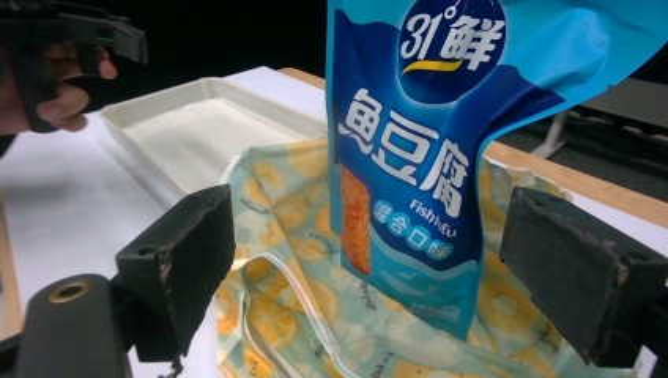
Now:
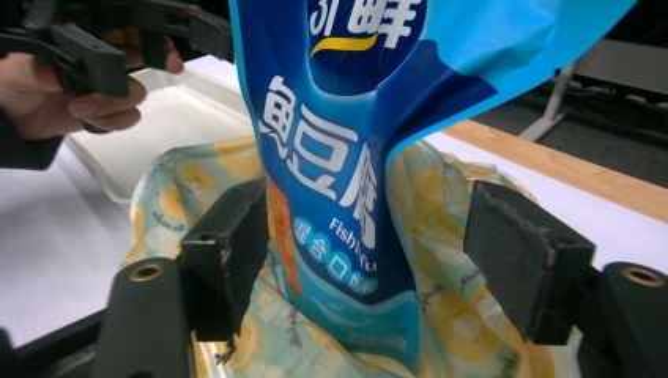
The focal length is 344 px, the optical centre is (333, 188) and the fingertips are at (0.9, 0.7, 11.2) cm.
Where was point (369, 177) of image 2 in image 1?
[458, 162]
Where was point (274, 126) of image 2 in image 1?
[356, 129]
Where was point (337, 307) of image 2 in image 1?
[408, 276]
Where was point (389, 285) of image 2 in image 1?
[459, 253]
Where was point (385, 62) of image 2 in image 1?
[466, 80]
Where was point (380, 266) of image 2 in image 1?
[458, 234]
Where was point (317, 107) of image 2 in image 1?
[406, 112]
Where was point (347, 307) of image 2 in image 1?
[418, 275]
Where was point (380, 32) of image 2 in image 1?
[465, 58]
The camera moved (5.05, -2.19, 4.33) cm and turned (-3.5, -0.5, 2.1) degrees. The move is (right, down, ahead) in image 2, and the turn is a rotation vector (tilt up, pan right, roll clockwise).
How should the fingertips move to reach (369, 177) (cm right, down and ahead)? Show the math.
Match in image 1: (458, 162)
Lens distortion: small
With the camera's turn undone = (458, 162) rotated by (3.5, 0.5, -2.1) degrees = (461, 136)
Parallax in x = 461 - 369 = 92 px
Pixels from centre = 461 - 333 = 128 px
Depth = (focal length * move right - pixels from centre * move ahead) / parallax = (344 * 5.05 - 128 * 4.33) / 92 = (1737.2 - 554.24) / 92 = 1182.96 / 92 = 12.9 cm
Right of the camera = (x - centre x) * depth / focal length = (369 - 333) * 12.9 / 344 = 1.4 cm
Down from the camera = (y - centre y) * depth / focal length = (177 - 188) * 12.9 / 344 = -0.4 cm
Offset = (right, down, depth) - fingertips = (1.4, -0.4, 12.9) - (0.9, 0.7, 11.2) = (0.5, -1.1, 1.7) cm
Between the fingers? no
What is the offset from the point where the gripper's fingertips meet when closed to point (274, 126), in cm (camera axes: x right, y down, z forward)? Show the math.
Match in image 1: (356, 129)
Lens distortion: small
With the camera's turn undone = (356, 129) rotated by (3.5, 0.5, -2.1) degrees = (357, 106)
Parallax in x = 357 - 274 = 83 px
Pixels from centre = 357 - 333 = 24 px
Depth = (focal length * move right - pixels from centre * move ahead) / parallax = (344 * 5.05 - 24 * 4.33) / 83 = (1737.2 - 103.92) / 83 = 1633.28 / 83 = 19.7 cm
Right of the camera = (x - centre x) * depth / focal length = (274 - 333) * 19.7 / 344 = -3.4 cm
Down from the camera = (y - centre y) * depth / focal length = (126 - 188) * 19.7 / 344 = -3.6 cm
Offset = (right, down, depth) - fingertips = (-3.4, -3.6, 19.7) - (0.9, 0.7, 11.2) = (-4.3, -4.3, 8.5) cm
Between the fingers? no
